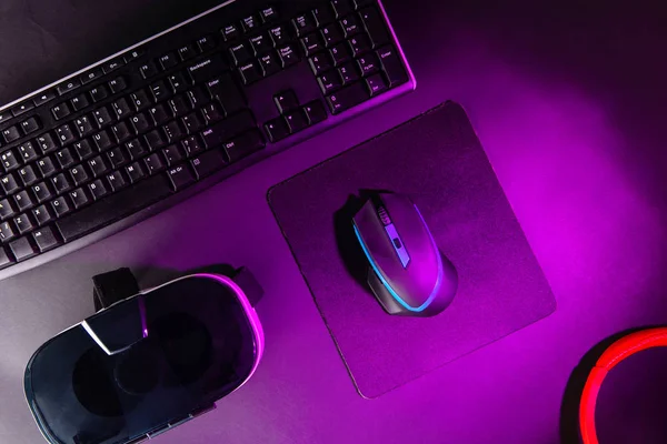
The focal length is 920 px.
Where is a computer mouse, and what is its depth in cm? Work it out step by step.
Position in the image: (404, 258)
Endpoints: (371, 198), (432, 315)
Apparent span = √((432 − 371)² + (315 − 198)²) = 132 px
Physical span ≈ 11.8 cm
Distance from the camera = focal length × physical span ÷ apparent span = 920 × 11.8 ÷ 132 = 82.2 cm
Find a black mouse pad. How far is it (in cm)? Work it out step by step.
Position in the image: (455, 229)
Endpoints: (364, 142), (464, 353)
Apparent span = √((464 − 364)² + (353 − 142)²) = 233 px
Physical span ≈ 22.3 cm
Distance from the camera = focal length × physical span ÷ apparent span = 920 × 22.3 ÷ 233 = 88.1 cm
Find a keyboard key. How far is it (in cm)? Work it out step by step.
Position in the image: (113, 208)
Endpoints: (60, 232), (169, 182)
Apparent span = √((169 − 60)² + (232 − 182)²) = 120 px
Physical span ≈ 11.0 cm
Distance from the camera = focal length × physical span ÷ apparent span = 920 × 11.0 ÷ 120 = 84.3 cm
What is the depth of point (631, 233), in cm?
87.5
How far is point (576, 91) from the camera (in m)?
0.881
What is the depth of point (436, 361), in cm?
87.8
